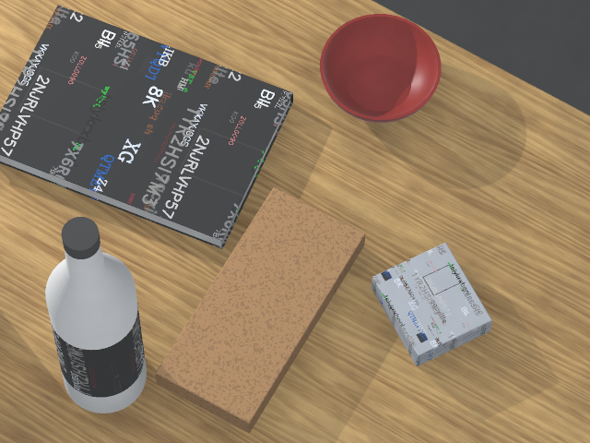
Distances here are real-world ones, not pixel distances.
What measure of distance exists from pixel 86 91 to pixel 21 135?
0.248 ft

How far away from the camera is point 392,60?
2.311 metres

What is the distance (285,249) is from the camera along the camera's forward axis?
2197mm

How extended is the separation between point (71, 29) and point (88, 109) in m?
0.090

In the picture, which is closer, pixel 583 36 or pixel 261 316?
pixel 261 316

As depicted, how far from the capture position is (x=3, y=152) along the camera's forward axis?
2247mm

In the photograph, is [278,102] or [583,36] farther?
[583,36]

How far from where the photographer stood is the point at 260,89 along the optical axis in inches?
89.69

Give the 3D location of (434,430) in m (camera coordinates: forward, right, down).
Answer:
(2.151, 0.126, 0.189)

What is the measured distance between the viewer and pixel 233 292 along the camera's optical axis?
2.179 metres

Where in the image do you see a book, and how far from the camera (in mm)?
(140, 125), 2261 mm

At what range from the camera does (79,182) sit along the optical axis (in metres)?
2.234

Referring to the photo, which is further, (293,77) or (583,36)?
(583,36)

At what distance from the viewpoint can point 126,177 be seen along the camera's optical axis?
7.338ft

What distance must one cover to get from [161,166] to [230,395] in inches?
9.57

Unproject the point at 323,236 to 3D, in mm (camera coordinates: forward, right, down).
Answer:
(2203, 26, 14)

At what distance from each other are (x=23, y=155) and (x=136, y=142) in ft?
0.353

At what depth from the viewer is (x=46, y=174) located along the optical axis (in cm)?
224.7
